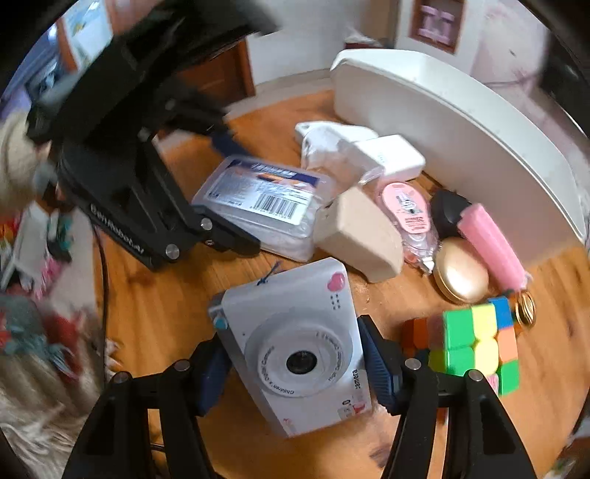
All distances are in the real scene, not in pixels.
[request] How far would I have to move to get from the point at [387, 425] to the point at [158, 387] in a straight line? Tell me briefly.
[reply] The distance is about 13.1 centimetres.
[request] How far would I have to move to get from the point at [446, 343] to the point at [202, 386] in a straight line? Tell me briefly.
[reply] The distance is about 10.3 centimetres.
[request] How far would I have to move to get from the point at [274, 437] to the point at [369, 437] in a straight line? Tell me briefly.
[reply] The distance is about 6.0 centimetres.
